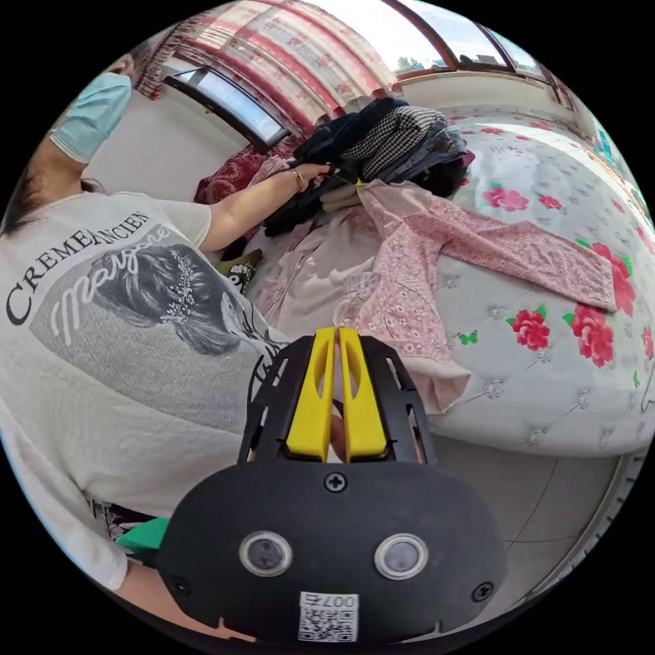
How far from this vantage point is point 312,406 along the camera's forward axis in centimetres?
7.2

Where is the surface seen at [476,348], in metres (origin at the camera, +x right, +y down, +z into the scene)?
(0.254, 0.025, 0.272)

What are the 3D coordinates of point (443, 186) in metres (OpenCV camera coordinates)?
(0.326, -0.421, 0.393)

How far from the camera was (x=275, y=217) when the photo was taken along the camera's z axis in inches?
34.11

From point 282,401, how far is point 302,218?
94.5cm

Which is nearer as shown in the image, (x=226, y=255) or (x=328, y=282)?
(x=328, y=282)

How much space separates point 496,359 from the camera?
245mm

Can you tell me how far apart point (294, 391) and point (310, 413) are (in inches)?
0.51

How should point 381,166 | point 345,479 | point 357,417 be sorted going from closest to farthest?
point 345,479, point 357,417, point 381,166

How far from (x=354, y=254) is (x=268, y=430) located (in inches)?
21.79

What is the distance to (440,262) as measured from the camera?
367 millimetres

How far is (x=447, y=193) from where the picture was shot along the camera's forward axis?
15.92 inches

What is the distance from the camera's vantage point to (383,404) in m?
0.070

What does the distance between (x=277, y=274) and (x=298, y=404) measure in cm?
76.4

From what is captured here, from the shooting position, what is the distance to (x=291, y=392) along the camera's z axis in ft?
0.253

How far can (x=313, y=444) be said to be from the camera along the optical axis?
0.059 metres

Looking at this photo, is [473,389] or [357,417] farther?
[473,389]

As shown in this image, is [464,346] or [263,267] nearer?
[464,346]

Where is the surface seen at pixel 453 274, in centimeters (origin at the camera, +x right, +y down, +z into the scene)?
(26.1, -12.4, 34.3)

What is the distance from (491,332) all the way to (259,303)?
751 mm

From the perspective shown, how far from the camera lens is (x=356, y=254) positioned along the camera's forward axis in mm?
529

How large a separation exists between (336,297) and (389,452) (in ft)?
1.545

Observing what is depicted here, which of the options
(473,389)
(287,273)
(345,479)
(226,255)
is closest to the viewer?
(345,479)
